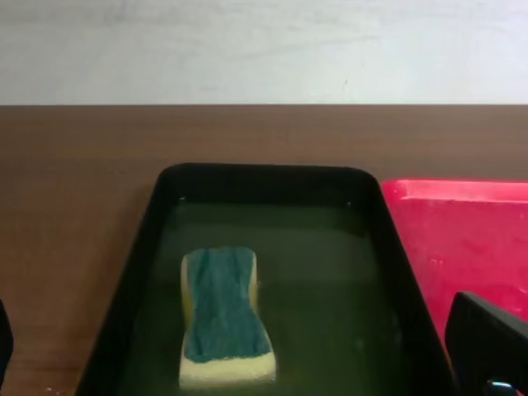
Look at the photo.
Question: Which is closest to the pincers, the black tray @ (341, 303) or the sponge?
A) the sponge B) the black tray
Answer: A

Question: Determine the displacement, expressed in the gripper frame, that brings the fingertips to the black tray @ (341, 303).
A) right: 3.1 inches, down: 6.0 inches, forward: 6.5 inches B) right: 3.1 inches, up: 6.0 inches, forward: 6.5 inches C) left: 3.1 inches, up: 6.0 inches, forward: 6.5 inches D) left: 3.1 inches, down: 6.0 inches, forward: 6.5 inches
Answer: A

